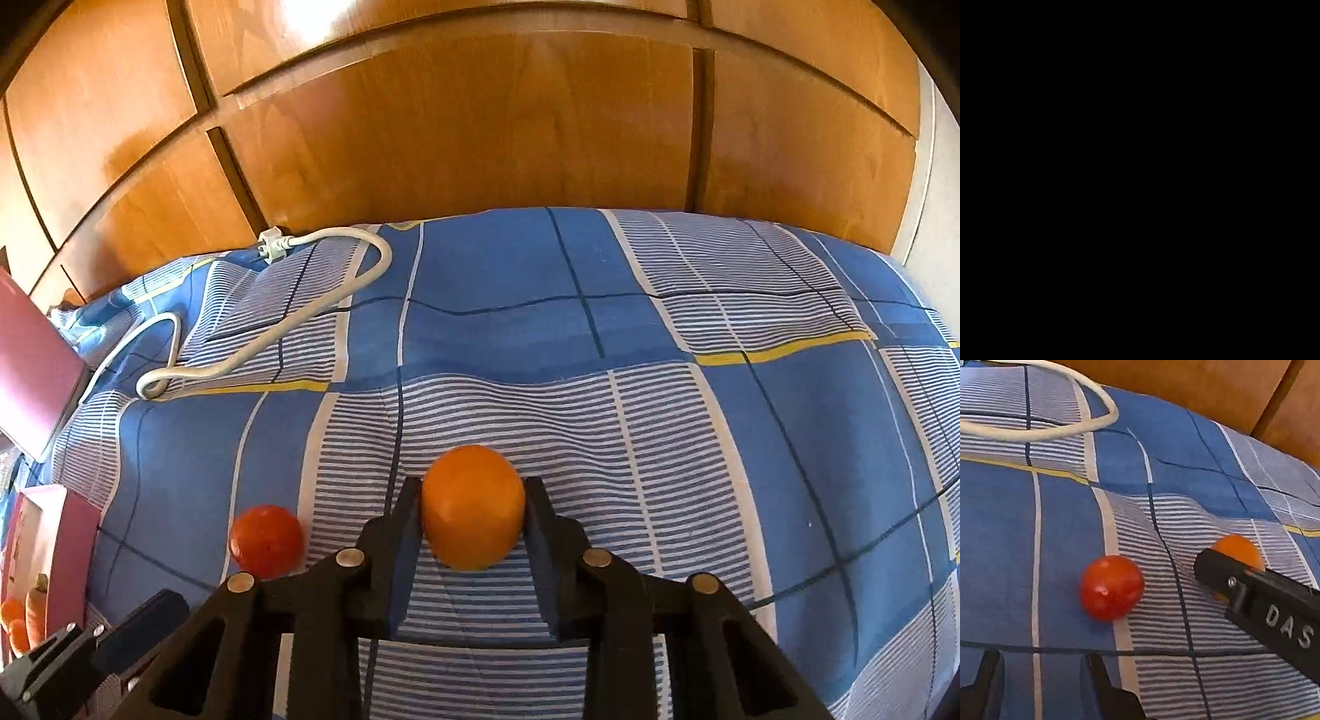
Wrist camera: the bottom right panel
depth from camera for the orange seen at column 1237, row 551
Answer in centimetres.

18.5 cm or so.

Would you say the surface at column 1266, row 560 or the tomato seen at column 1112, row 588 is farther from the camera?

The surface at column 1266, row 560 is the farther one.

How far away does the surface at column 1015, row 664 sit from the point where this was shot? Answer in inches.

About 4.6 in from the camera.

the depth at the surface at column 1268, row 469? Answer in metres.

I'd say 0.351 m.

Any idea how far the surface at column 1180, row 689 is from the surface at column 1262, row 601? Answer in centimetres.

Around 6.3 cm, point to point.

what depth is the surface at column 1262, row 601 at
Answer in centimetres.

10.6 cm or so.

